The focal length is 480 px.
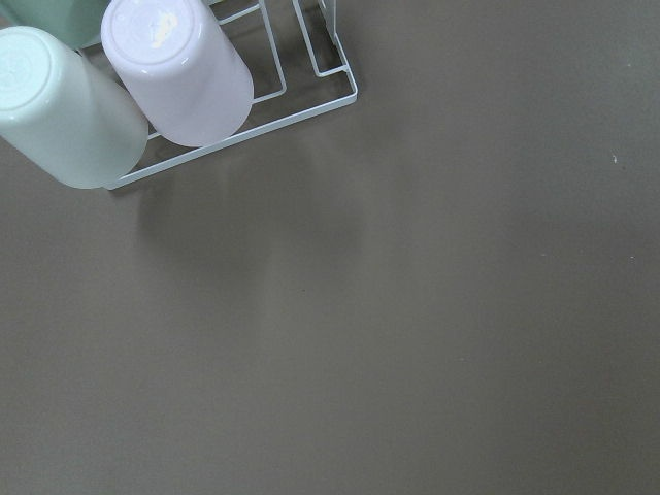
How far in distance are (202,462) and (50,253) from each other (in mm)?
214

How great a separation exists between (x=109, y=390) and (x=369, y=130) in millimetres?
304

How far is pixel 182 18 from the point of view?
0.818 feet

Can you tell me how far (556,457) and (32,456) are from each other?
1.373 ft

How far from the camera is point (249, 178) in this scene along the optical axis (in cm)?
40.8

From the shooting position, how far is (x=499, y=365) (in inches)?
15.31

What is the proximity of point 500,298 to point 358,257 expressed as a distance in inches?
4.79

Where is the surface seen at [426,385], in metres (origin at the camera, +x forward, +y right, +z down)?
(0.387, 0.077, 0.109)

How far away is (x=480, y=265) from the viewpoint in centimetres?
39.8

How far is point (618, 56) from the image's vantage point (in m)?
0.419

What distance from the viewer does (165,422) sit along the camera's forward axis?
1.262ft

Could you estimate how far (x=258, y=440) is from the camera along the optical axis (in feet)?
1.255

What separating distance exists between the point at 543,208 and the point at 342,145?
17.8 centimetres

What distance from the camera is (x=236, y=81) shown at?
299mm

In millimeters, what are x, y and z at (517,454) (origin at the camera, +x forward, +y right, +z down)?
(381, 148, 162)

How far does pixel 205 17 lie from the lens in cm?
25.6

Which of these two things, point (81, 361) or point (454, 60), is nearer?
point (81, 361)

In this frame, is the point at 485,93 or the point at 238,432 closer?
the point at 238,432

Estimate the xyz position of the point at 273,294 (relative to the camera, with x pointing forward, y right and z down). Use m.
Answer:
(0.396, -0.047, 0.036)

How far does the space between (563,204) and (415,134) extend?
0.138m
